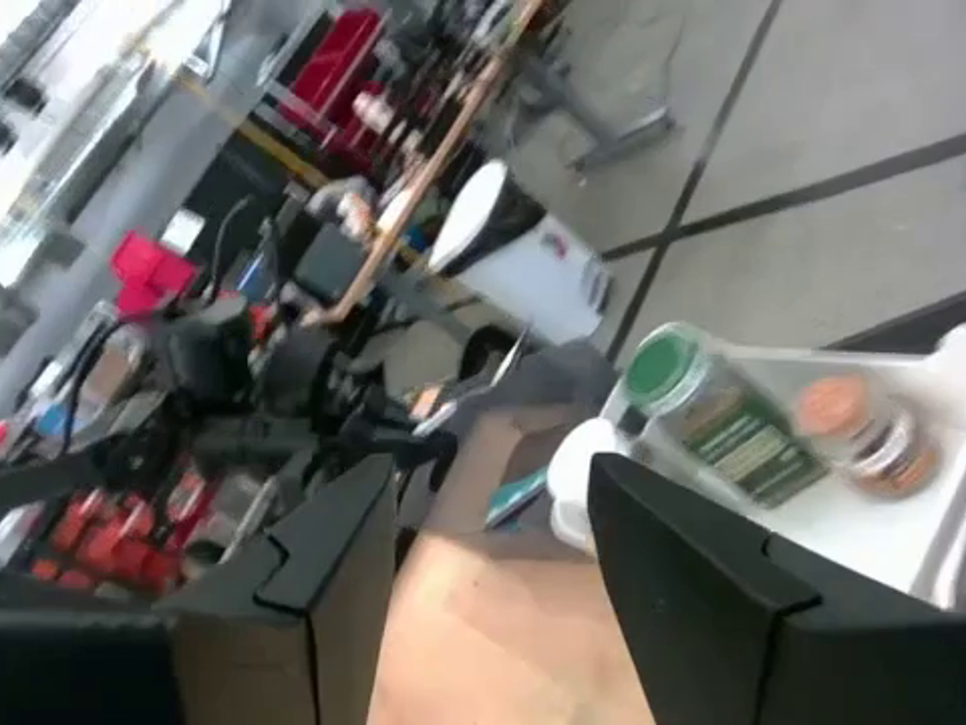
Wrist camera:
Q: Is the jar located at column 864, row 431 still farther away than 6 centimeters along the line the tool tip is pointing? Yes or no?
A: Yes
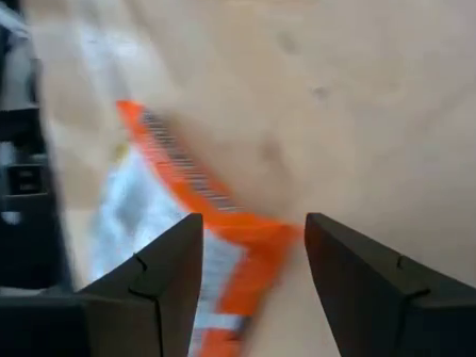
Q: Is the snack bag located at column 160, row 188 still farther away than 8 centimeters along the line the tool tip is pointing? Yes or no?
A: No
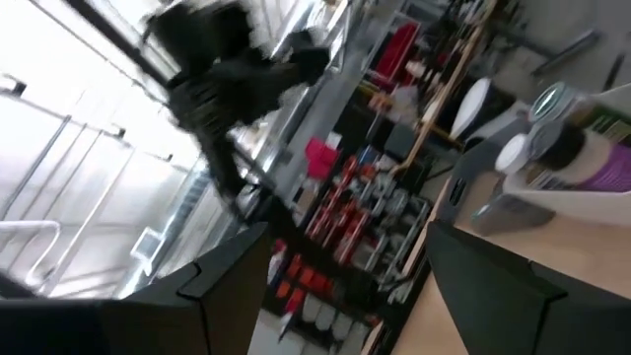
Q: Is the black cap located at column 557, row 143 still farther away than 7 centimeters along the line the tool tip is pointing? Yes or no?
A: Yes
